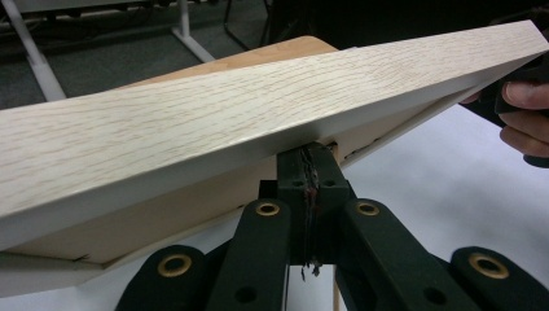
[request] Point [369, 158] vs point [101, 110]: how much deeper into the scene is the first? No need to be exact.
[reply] 27 cm.
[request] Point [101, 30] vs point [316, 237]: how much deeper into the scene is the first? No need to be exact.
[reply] 153 cm.
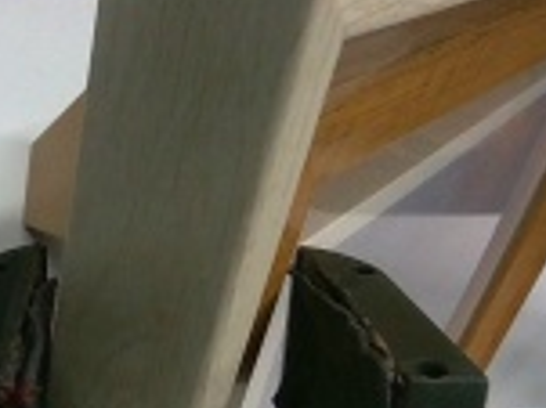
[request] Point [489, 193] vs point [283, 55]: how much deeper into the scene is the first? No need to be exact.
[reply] 15 cm.
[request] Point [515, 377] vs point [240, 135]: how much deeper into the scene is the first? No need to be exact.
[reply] 32 cm.
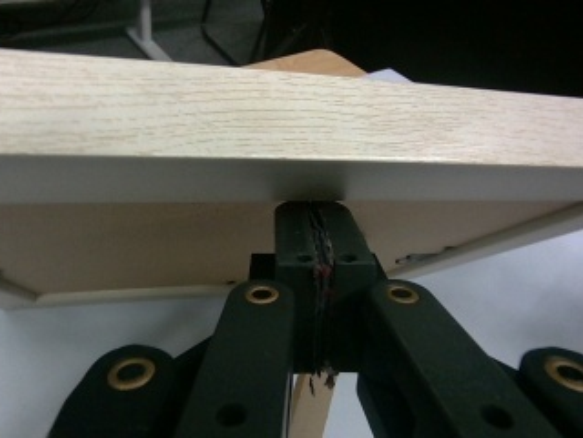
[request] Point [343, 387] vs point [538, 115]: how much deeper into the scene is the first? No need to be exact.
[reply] 10 cm.
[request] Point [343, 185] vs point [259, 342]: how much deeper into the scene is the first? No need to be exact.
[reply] 4 cm.
